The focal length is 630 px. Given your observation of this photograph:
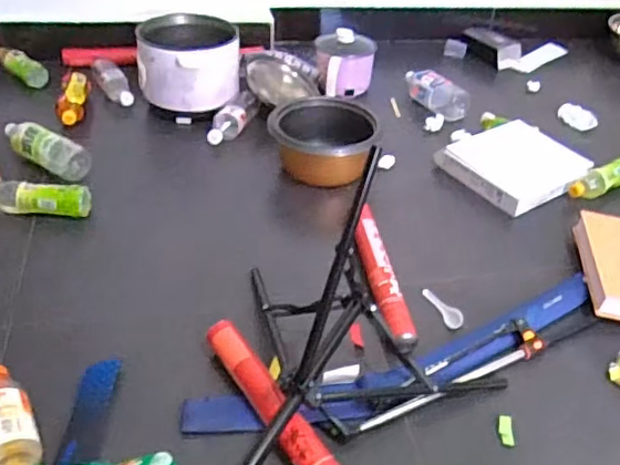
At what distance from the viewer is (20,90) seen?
5.711ft

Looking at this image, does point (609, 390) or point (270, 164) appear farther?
point (270, 164)

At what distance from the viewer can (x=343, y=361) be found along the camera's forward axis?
1.054 metres

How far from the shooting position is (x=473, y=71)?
6.874ft

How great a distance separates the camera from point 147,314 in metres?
1.208

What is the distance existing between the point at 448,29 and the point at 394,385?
1628mm

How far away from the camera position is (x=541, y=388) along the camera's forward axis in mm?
994

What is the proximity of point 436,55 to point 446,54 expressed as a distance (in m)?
0.034

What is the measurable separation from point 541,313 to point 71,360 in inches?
32.61

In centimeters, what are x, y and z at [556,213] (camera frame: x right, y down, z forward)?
(57.7, -4.6, 144.5)

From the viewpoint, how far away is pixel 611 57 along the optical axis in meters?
2.211

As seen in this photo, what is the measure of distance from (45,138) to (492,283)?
98.4 centimetres

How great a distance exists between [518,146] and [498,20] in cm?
93.6

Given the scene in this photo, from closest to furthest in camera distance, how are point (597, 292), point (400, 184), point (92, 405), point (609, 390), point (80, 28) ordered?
point (92, 405) < point (609, 390) < point (597, 292) < point (400, 184) < point (80, 28)

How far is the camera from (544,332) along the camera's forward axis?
1075 mm

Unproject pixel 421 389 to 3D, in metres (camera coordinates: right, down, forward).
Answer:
(0.168, 0.237, 0.943)

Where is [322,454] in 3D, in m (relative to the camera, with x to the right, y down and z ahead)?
(0.017, 0.297, 0.842)

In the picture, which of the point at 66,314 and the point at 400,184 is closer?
the point at 66,314

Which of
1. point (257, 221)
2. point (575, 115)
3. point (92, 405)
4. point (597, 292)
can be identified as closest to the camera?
point (92, 405)

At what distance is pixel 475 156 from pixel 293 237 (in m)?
0.501

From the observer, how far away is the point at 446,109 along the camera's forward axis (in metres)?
1.748

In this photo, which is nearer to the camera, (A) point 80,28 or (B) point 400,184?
(B) point 400,184

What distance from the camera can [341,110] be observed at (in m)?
1.442
